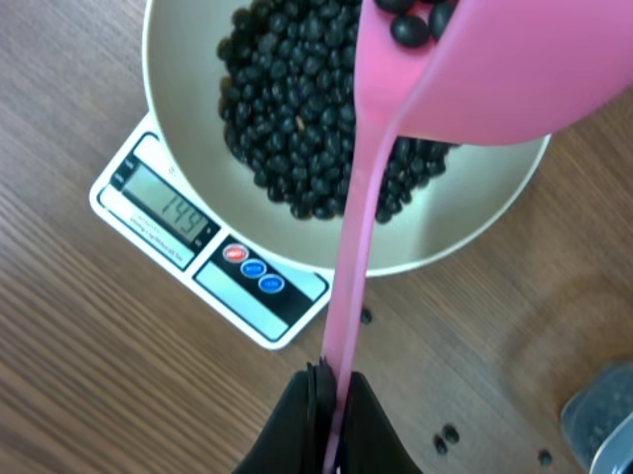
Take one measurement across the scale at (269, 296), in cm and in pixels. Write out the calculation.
Real size ≈ 15.3 cm
Edge pixels: (115, 157), (302, 329)
Size in the image = √((302 − 115)² + (329 − 157)²) = 254 px
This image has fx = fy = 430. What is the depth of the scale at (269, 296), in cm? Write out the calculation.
Depth = focal length × real size ÷ size in the image = 430 × 15.3 ÷ 254 = 25.9 cm
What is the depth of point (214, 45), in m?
0.205
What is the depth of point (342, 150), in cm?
21.2
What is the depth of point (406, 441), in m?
0.312
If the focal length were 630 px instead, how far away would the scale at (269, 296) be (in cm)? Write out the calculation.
Depth = focal length × real size ÷ size in the image = 630 × 15.3 ÷ 254 = 37.9 cm
